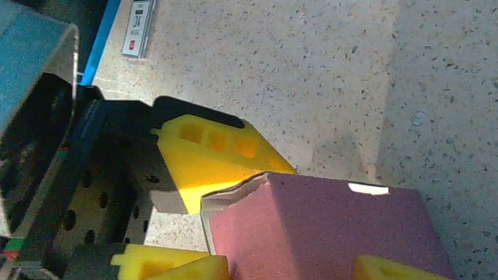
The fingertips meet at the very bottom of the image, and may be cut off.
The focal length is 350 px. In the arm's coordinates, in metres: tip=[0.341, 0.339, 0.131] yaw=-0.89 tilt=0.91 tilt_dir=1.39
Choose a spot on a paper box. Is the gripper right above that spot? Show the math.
Paper box: at (328, 246)
Spot straight below the gripper: (406, 245)
Error right in the image ≈ 0.005 m (measured parallel to the ground, though from here the point appears left of the landing spot)
Error up in the image ≈ 0.006 m
Image right, in the arm's axes = (cos(yaw), sin(yaw)) = (cos(-0.89), sin(-0.89)) = (0.629, -0.777)
Image up, in the arm's axes = (-sin(yaw), cos(yaw)) = (0.777, 0.629)
Move = error right × image right + error up × image up = 0.005 × (0.629, -0.777) + 0.006 × (0.777, 0.629) = (0.008, 0.000) m
New position = tip + move = (0.341, 0.339) + (0.008, 0.000) = (0.349, 0.339) m
Length of the move = √(0.008² + 0.000²) = 0.008 m
Lined up (within 0.02 m)? 0.008 < 0.02, so yes
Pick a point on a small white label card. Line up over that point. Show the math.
Small white label card: at (139, 20)
Spot straight below the gripper: (406, 245)
Error right in the image ≈ -0.317 m
Error up in the image ≈ 0.240 m
Image right, in the arm's axes = (cos(yaw), sin(yaw)) = (cos(-0.89), sin(-0.89)) = (0.629, -0.777)
Image up, in the arm's axes = (-sin(yaw), cos(yaw)) = (0.777, 0.629)
Move = error right × image right + error up × image up = -0.317 × (0.629, -0.777) + 0.240 × (0.777, 0.629) = (-0.013, 0.397) m
New position = tip + move = (0.341, 0.339) + (-0.013, 0.397) = (0.328, 0.736) m
Length of the move = √((-0.013)² + 0.397²) = 0.397 m
Lined up before moving (within 0.02 m)? 0.397 ≥ 0.02, so no
